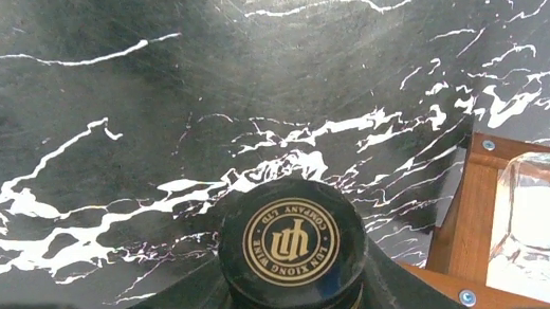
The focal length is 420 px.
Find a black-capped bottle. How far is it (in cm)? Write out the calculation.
Position in the image: (293, 236)
Edge pixels: (235, 303), (359, 303)
Size in the image = 359 - 235 = 124 px
True size: about 2.9 cm
Distance = focal length * true size / size in the image = 420 * 2.9 / 124 = 9.8 cm
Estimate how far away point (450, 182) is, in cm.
30.0
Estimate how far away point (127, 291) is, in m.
0.220
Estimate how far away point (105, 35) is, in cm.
12.1
